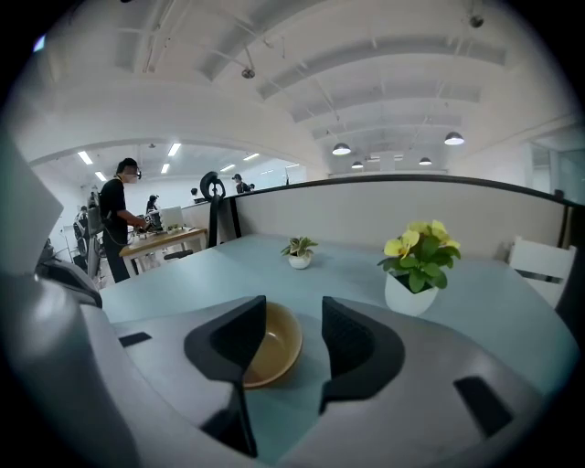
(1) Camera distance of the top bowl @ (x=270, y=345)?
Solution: Roughly 0.154 meters from the viewpoint.
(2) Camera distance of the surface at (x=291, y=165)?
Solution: Roughly 4.885 meters from the viewpoint.
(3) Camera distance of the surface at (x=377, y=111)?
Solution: Roughly 2.832 meters from the viewpoint.
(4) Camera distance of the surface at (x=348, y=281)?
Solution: Roughly 0.300 meters from the viewpoint.
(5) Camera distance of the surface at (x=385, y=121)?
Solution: Roughly 3.095 meters from the viewpoint.
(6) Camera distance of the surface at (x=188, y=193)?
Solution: Roughly 3.857 meters from the viewpoint.
